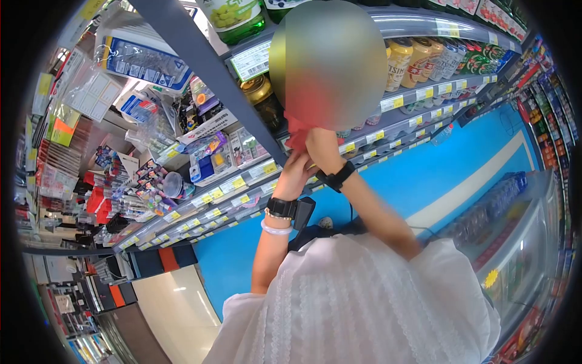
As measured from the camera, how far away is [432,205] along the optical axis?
6.594 feet

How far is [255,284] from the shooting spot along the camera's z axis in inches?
14.71

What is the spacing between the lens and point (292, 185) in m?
0.379

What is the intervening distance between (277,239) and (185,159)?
0.438 meters

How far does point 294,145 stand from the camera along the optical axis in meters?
0.396

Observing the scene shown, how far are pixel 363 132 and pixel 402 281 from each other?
1.940ft

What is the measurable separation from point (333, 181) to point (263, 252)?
212 mm

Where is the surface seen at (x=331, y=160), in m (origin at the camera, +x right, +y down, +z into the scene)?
(0.058, -0.053, 0.347)

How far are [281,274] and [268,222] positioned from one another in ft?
0.405

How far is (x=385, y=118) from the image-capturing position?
66.0 centimetres

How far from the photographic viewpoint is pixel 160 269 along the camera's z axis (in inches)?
40.62

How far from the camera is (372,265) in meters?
0.237

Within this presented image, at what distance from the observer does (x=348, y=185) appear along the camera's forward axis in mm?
356

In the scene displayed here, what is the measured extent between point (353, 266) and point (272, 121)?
0.340m

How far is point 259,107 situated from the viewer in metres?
0.328

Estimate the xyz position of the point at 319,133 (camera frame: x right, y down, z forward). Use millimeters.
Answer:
(35, -99, 325)

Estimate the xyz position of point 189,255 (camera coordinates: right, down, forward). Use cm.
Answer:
(-107.5, 65.1, 149.0)
